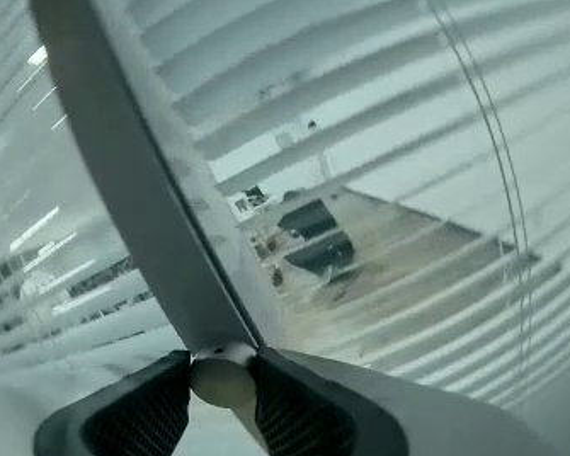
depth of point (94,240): 12.5 cm
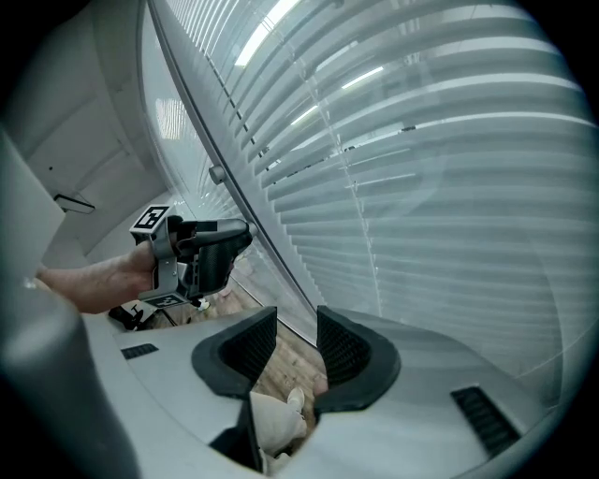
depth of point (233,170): 19.9 cm
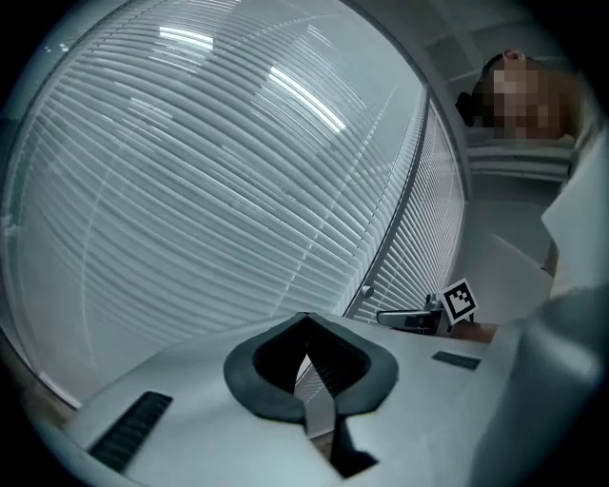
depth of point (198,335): 20.7 cm
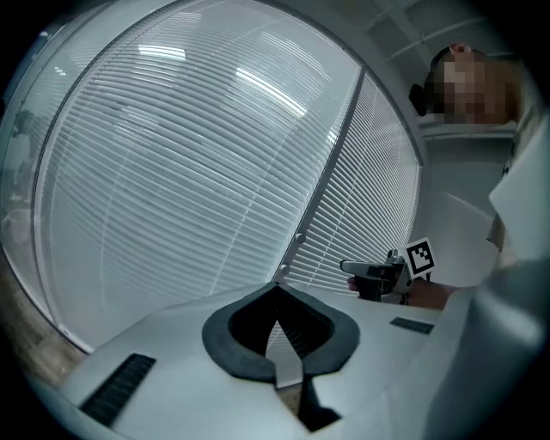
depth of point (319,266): 47.3 cm
